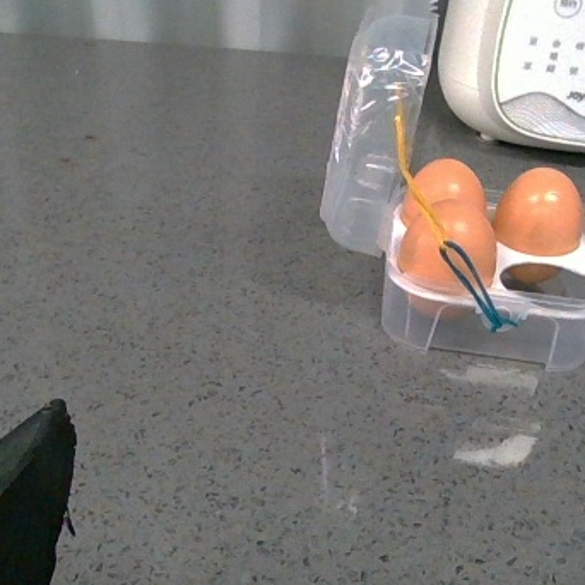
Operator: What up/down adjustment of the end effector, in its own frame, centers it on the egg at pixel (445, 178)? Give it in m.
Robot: The up/down offset of the egg at pixel (445, 178) from the tool axis, in the end effector's frame, is 0.050 m down.
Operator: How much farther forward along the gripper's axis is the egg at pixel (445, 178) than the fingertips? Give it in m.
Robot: In the gripper's forward direction, the gap from the tips to the egg at pixel (445, 178) measures 0.229 m.
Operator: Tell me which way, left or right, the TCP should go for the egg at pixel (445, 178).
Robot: The egg at pixel (445, 178) is positioned to the gripper's right.
